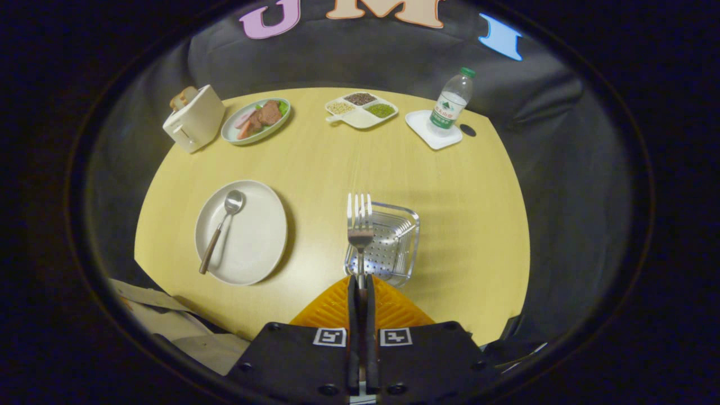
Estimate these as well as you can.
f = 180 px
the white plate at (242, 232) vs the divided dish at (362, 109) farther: divided dish
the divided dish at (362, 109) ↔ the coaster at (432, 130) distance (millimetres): 190
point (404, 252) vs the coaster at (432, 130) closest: point (404, 252)
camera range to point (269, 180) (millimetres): 347
